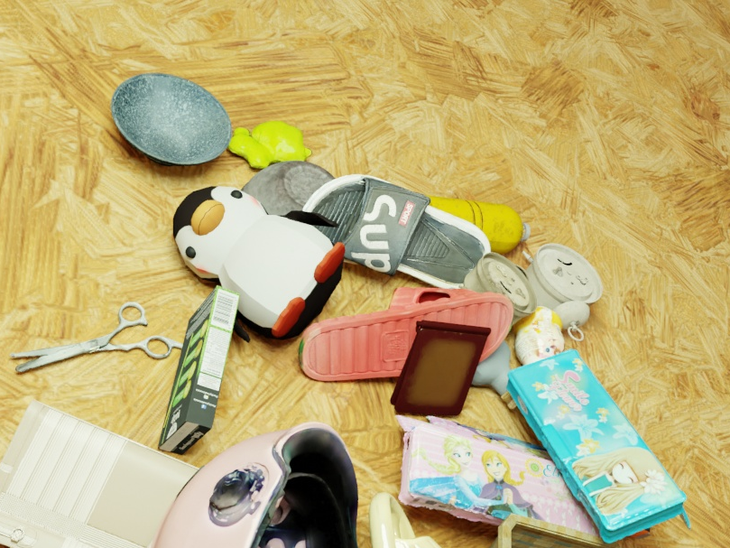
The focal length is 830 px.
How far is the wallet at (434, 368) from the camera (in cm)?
92.8
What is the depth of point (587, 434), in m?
0.869
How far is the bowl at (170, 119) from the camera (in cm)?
96.8
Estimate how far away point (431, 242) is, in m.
0.955
